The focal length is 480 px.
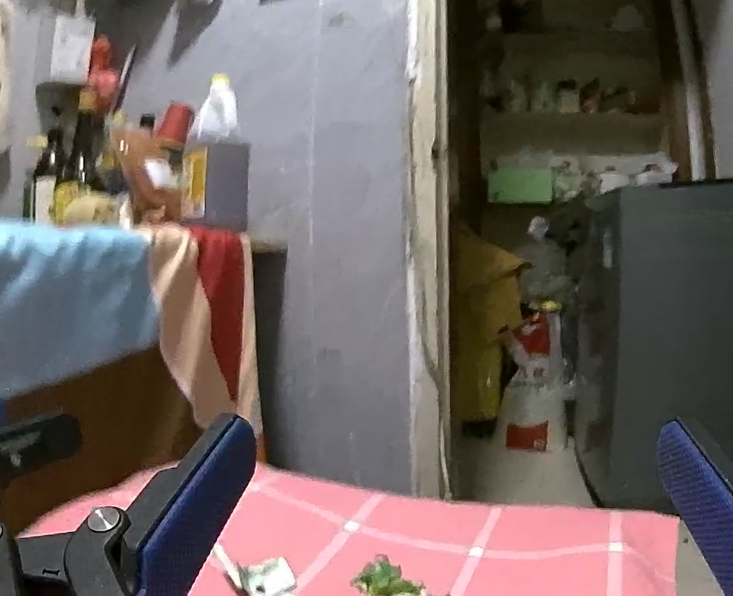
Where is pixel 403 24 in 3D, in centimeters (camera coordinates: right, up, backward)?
(4.5, 44.2, -68.9)

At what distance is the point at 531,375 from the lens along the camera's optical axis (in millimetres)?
1535

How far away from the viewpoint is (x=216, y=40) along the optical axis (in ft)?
2.638

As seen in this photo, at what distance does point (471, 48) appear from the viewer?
1.853m

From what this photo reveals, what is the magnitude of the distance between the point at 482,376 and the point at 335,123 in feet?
3.780

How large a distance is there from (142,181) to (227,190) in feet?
0.536

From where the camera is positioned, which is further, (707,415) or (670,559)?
(707,415)

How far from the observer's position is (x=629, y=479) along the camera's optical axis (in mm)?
977

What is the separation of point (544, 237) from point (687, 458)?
1.619m

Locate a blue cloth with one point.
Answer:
[2, 297]

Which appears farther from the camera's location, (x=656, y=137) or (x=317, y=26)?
(x=656, y=137)

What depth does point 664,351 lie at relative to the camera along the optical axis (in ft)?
3.008

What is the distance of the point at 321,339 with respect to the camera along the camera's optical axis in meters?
0.786

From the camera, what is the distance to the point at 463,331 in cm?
163.9

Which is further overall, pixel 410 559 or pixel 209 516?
pixel 410 559

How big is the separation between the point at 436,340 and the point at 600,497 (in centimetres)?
71.9

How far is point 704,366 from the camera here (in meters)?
0.889

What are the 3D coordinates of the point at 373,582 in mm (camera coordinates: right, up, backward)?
(-2, -184, -273)

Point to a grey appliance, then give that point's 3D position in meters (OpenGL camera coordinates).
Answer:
(690,336), at (0.717, -0.095, -0.895)
